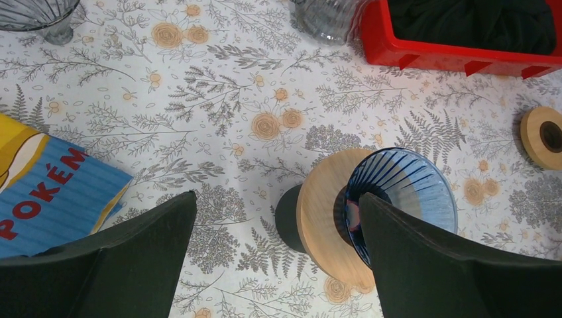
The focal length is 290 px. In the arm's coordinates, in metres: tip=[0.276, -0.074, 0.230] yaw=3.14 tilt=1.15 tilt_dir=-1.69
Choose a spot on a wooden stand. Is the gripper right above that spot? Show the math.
Wooden stand: pixel (333, 253)
Where the gripper would land: (233, 220)
Error right in the picture ≈ 0.067 m
Error up in the picture ≈ -0.033 m
Picture right, in the arm's axes = (cos(yaw), sin(yaw)) = (cos(3.14), sin(3.14)) = (-1.000, 0.002)
Picture up, in the arm's axes = (-sin(yaw), cos(yaw)) = (-0.002, -1.000)
Move = error right * picture right + error up * picture up = 0.067 * (-1.000, 0.002) + (-0.033) * (-0.002, -1.000) = (-0.067, 0.033) m
New position = tip + move = (0.276, -0.074) + (-0.067, 0.033) = (0.209, -0.041) m
Length of the move = sqrt((-0.067)^2 + 0.033^2) = 0.075 m
Lined up (within 0.02 m)? 0.075 >= 0.02, so no
